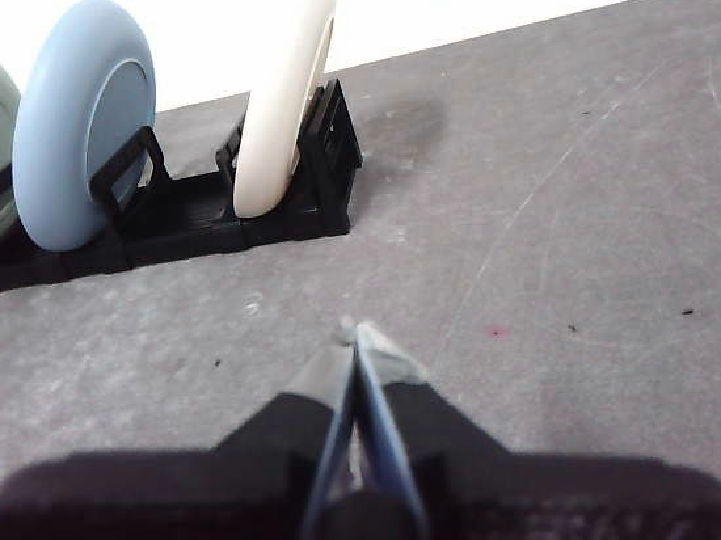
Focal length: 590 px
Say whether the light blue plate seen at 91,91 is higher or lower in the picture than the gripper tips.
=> Higher.
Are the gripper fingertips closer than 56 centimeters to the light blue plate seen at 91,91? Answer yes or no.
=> Yes.
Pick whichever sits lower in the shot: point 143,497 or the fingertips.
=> Point 143,497.
